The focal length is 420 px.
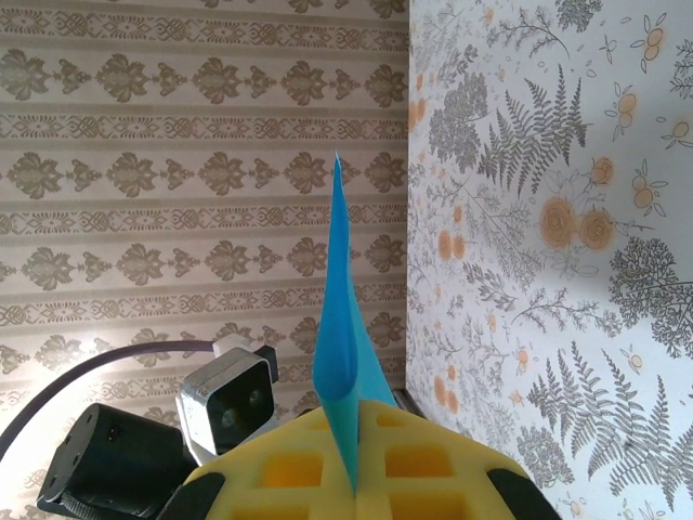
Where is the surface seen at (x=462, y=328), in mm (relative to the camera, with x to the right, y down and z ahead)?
(136, 83, 509)

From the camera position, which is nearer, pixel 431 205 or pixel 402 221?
pixel 431 205

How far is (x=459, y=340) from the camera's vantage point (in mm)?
517

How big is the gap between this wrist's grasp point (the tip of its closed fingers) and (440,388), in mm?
530

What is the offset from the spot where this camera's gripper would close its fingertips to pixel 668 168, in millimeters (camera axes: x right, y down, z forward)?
(181, -88, 145)

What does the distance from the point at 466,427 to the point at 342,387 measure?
506mm

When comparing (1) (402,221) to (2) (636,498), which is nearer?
(2) (636,498)

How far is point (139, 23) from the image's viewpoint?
621mm

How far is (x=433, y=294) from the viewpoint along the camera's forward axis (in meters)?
0.59

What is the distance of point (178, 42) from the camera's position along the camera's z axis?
63.5 cm

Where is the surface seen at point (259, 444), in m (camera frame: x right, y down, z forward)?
(-0.015, 0.031, 0.070)

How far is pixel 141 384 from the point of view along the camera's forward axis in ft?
2.30

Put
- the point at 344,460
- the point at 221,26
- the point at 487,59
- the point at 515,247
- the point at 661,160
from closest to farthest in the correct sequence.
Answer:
1. the point at 344,460
2. the point at 661,160
3. the point at 515,247
4. the point at 487,59
5. the point at 221,26

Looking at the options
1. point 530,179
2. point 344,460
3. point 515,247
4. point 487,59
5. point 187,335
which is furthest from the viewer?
point 187,335

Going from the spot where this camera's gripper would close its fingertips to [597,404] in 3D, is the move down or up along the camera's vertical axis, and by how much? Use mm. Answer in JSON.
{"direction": "down", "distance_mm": 69}

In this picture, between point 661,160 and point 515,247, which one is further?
point 515,247

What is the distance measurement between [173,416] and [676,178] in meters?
0.76

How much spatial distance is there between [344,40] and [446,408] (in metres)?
0.58

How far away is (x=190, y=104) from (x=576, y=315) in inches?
23.90

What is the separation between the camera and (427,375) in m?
0.63

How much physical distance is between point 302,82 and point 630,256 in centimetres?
56.1

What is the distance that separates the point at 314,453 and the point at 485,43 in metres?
0.46

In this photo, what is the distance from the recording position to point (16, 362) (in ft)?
2.18

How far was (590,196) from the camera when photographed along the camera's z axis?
297mm

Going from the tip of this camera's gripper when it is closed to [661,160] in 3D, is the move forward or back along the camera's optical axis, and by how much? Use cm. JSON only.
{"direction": "forward", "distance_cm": 15.0}

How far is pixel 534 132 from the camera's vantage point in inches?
13.97

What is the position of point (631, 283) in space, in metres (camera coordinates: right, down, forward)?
(0.180, 0.015, 0.267)
